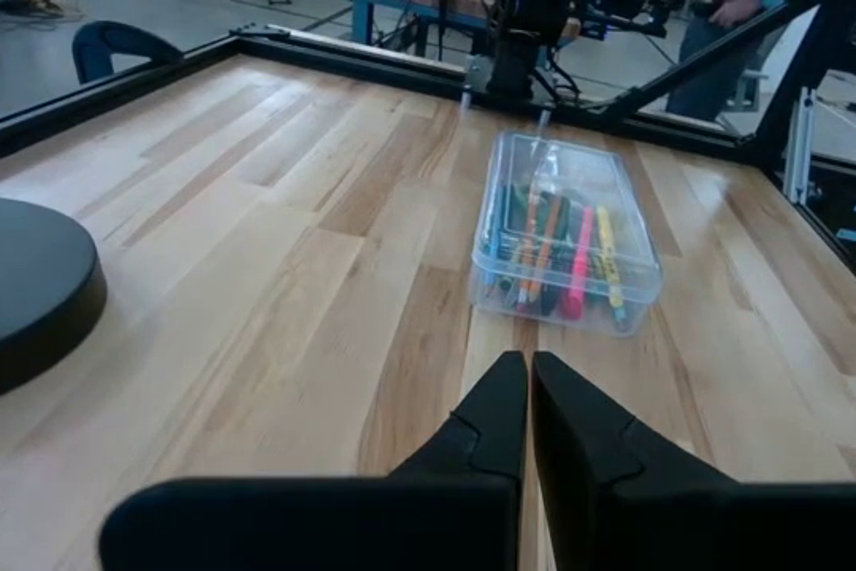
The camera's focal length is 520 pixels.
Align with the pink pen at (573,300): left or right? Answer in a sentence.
Compared with the jaws, the pink pen at (573,300) is off to the right.
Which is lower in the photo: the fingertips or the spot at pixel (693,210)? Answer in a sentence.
The fingertips are lower in the photo.
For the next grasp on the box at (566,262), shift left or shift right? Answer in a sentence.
In the photo, the box at (566,262) is found to the right of the gripper.
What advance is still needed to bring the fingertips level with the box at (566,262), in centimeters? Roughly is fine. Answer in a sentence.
The approach-axis offset between the TCP and the box at (566,262) is 21 cm.
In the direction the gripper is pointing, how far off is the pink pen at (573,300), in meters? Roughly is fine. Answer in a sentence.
Ignoring sideways offset, the pink pen at (573,300) is ahead of the fingertips along the gripper's pointing direction by 0.21 m.
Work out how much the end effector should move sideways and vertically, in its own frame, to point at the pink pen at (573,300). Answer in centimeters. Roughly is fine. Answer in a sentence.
Aligning the claw with the pink pen at (573,300) in the gripper's own frame takes 4 cm to the right and 6 cm down.
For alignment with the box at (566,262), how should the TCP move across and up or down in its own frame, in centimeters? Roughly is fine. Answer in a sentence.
The in-plane displacement from the gripper axis to the box at (566,262) amounts to 4 cm to the right and 4 cm down.
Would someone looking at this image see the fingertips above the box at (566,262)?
No.
